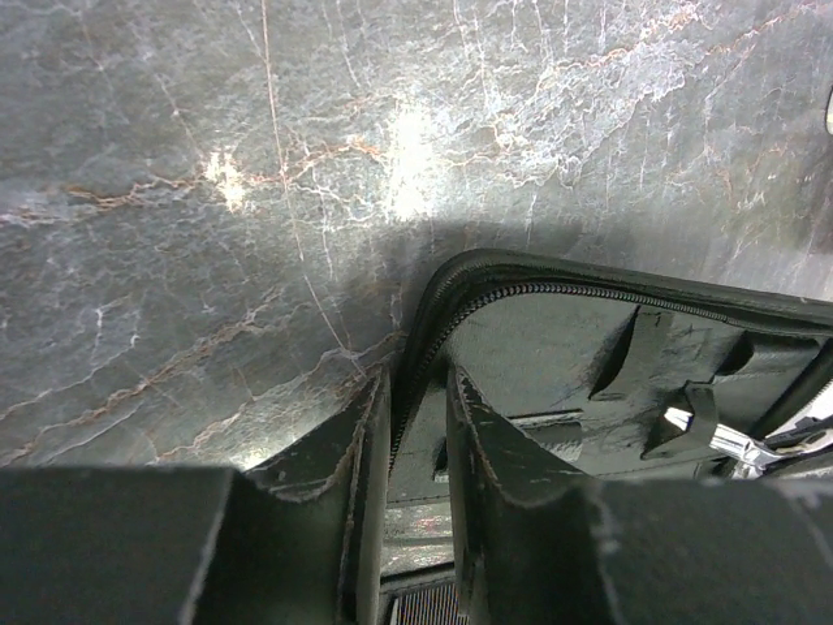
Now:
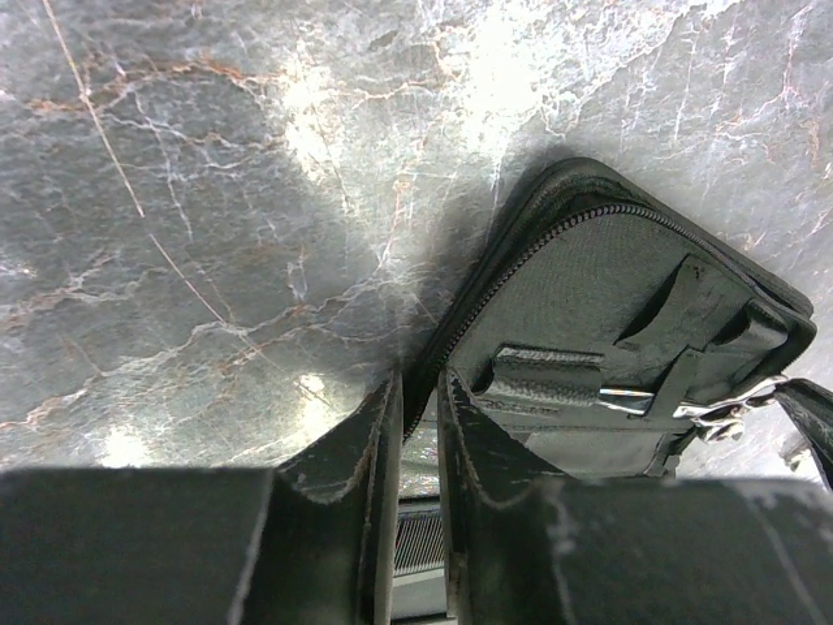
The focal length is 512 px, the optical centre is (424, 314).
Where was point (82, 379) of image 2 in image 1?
[239, 404]
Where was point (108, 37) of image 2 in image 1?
[304, 129]
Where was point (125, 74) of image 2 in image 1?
[309, 155]
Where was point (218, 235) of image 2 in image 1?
[348, 273]
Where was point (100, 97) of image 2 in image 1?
[292, 171]
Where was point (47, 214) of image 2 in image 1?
[242, 261]
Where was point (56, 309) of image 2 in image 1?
[233, 340]
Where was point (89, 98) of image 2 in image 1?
[285, 172]
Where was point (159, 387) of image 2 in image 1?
[290, 409]
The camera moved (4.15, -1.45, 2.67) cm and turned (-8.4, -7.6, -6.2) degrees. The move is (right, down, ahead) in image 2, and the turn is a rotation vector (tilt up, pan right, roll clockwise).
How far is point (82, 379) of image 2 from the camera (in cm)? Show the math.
Match in image 1: (239, 404)
Lens distortion: small
Corrected for the turn = (239, 404) rotated by (8.4, 7.6, 6.2) degrees = (310, 310)
Disparity in x = 310 − 82 = 228 px
Pixels from centre = 310 − 424 = -114 px
Depth = (focal length × move right − pixels from centre × move ahead) ÷ disparity = (512 × 4.15 − (-114) × 2.67) ÷ 228 = (2124.8 − (-304.38)) ÷ 228 = 2429.18 ÷ 228 = 10.7 cm
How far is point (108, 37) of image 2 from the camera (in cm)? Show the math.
Match in image 1: (304, 129)
Lens distortion: small
Corrected for the turn = (304, 129) rotated by (8.4, 7.6, 6.2) degrees = (394, 35)
Disparity in x = 394 − 108 = 286 px
Pixels from centre = 394 − 424 = -30 px
Depth = (focal length × move right − pixels from centre × move ahead) ÷ disparity = (512 × 4.15 − (-30) × 2.67) ÷ 286 = (2124.8 − (-80.1)) ÷ 286 = 2204.9 ÷ 286 = 7.7 cm
